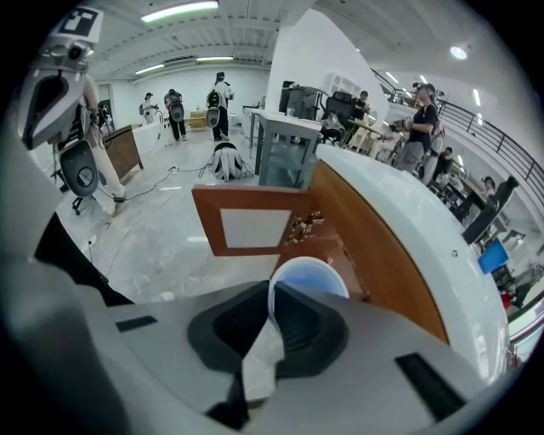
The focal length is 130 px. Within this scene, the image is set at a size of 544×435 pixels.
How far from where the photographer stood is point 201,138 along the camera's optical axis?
2799 millimetres

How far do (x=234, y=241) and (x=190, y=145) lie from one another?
3146 mm

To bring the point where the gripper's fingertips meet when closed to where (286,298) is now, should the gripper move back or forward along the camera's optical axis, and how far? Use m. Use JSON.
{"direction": "back", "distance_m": 0.020}

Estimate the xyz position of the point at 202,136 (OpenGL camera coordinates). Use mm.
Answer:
(-2007, 2313, -3004)

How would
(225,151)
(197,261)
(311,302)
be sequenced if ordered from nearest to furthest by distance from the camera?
(311,302) < (197,261) < (225,151)

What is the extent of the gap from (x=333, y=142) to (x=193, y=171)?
2360 mm

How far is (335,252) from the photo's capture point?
477mm

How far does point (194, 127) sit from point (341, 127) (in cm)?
480.9

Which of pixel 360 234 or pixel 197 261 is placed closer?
pixel 360 234

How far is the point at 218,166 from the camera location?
1368 millimetres

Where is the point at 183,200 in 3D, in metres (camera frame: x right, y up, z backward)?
(-0.917, 0.180, -1.138)

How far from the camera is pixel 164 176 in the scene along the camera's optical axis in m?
1.394

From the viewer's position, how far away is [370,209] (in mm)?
138

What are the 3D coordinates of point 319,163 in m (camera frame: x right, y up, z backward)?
(0.094, 0.112, -0.244)

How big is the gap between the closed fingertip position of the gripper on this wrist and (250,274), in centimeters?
74.7

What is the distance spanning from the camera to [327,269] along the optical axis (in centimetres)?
11.7

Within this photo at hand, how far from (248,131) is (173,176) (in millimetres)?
1817

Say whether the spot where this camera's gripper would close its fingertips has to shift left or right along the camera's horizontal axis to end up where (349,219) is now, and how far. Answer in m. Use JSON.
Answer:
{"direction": "right", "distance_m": 0.117}

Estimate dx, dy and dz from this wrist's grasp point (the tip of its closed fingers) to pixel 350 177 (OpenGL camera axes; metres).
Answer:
(0.122, 0.112, -0.063)

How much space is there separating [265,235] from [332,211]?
0.714 ft

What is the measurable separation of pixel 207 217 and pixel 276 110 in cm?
289.0

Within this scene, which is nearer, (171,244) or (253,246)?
(253,246)

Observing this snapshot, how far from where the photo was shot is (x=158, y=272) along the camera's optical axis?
62.8 cm

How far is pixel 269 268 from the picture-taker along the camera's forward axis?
81.9 cm

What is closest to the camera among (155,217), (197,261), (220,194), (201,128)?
(220,194)

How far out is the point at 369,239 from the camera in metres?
0.137
